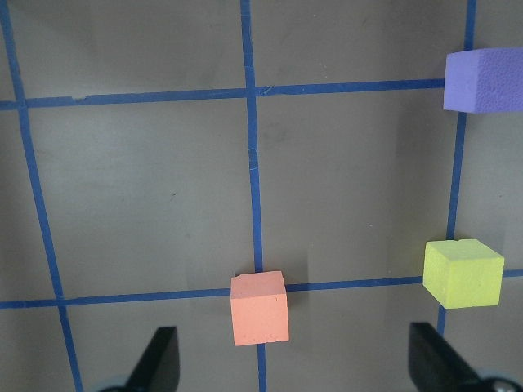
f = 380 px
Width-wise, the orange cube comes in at 6.1 cm.
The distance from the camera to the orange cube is 41.2 cm.
